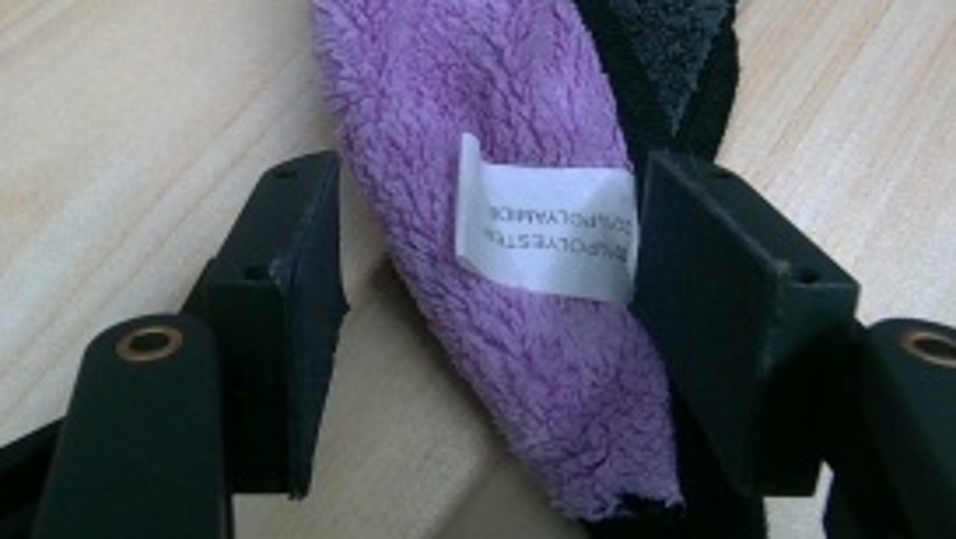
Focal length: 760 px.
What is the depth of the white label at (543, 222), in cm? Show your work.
Real span ≈ 1.7 cm
Edge pixels: (528, 292), (556, 169)
Span in the image = √((556 - 528)² + (292 - 169)²) = 126 px
Depth = focal length × real span / span in the image = 760 × 1.7 / 126 = 10.3 cm
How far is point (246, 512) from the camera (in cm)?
10.4
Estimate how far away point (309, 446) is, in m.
0.08
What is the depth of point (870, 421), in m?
0.06
